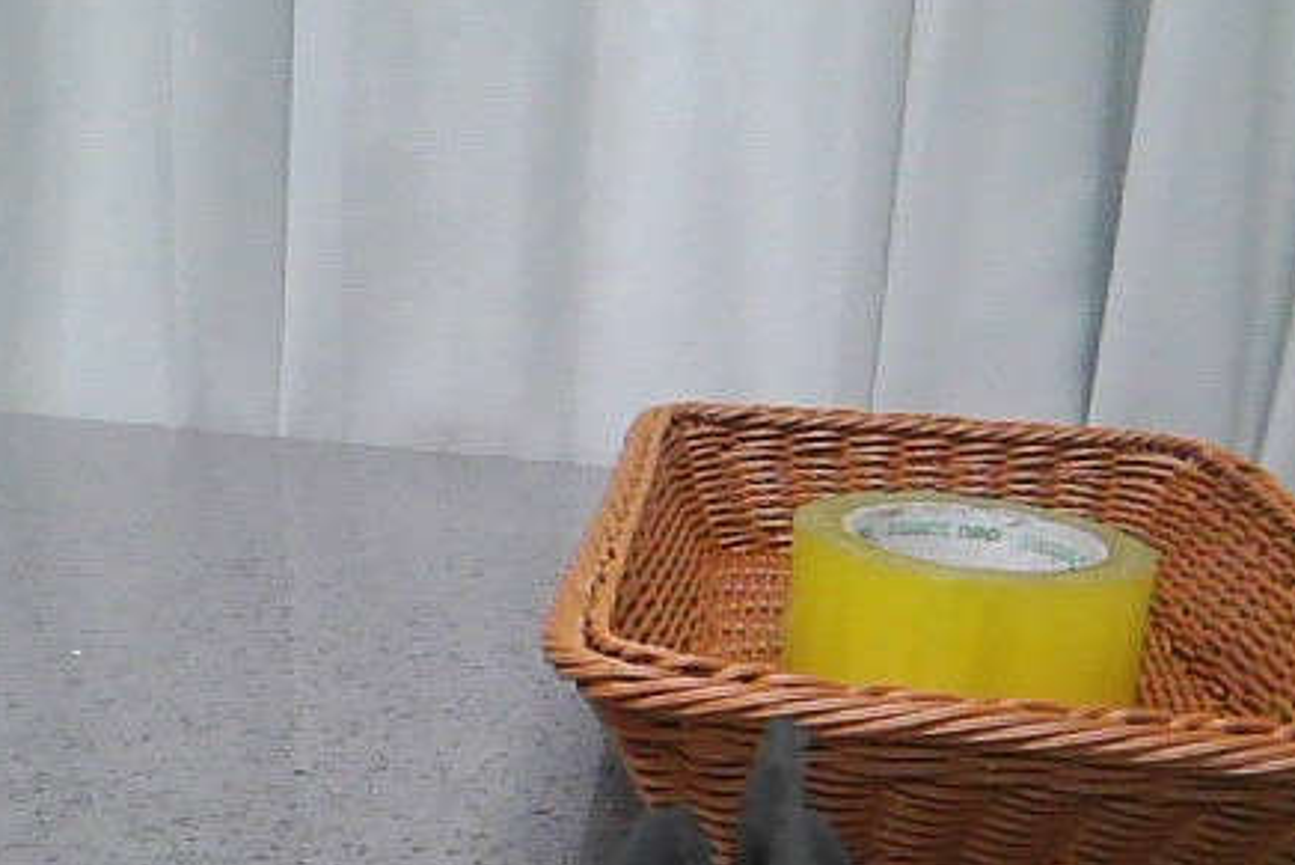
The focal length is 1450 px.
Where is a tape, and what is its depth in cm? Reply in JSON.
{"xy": [954, 593], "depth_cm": 39.9}
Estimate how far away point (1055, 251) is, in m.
0.758
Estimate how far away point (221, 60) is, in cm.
72.3
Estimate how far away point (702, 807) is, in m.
0.324
